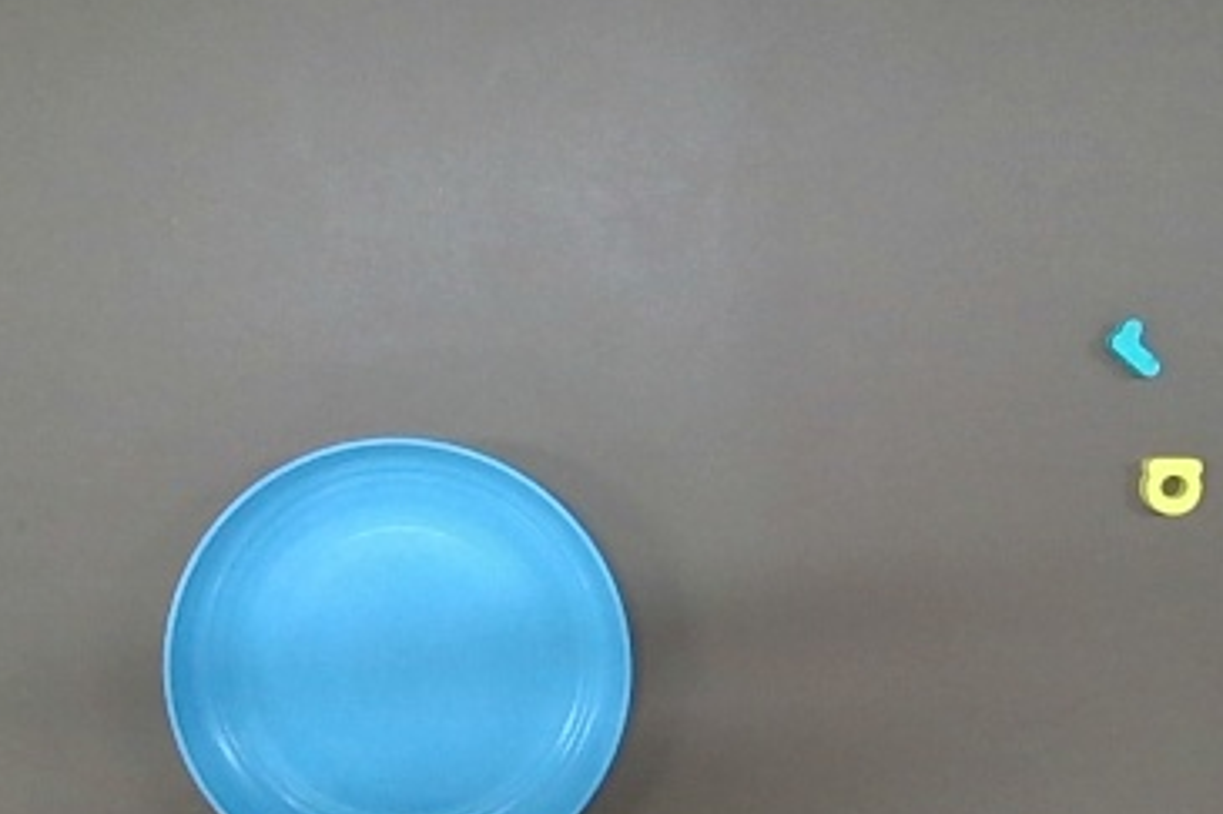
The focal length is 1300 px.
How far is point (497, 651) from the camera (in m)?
0.57
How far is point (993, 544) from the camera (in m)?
0.57
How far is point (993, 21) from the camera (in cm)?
55.4
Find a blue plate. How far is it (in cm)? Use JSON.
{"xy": [397, 648], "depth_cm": 57.1}
